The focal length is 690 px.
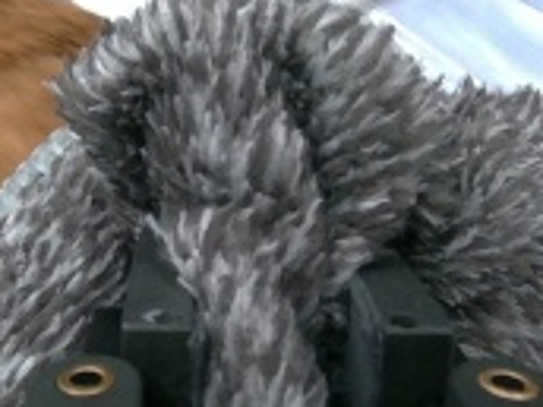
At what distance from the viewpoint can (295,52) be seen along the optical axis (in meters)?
0.088

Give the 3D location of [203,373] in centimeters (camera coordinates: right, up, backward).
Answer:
(-0.7, -1.8, -7.3)

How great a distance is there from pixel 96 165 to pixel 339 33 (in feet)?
0.119

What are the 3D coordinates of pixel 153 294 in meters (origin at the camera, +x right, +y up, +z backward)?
(-0.013, -0.010, -0.076)

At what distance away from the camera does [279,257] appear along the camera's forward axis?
0.081 m

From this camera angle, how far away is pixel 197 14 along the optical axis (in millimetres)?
86

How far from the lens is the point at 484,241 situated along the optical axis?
0.096 m

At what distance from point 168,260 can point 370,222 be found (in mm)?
26

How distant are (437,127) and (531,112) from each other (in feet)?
0.069

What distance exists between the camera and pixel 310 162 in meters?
0.086

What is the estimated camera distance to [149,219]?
3.53 inches

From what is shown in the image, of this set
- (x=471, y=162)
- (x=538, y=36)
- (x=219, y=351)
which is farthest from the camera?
(x=538, y=36)

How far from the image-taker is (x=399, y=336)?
0.072 metres

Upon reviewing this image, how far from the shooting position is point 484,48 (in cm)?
39.2

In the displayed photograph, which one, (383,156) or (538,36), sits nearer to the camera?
(383,156)

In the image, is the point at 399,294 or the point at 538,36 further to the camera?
the point at 538,36

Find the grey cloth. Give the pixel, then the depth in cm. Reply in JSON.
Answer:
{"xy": [310, 187], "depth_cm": 8.5}

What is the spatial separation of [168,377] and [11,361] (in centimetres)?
2.6
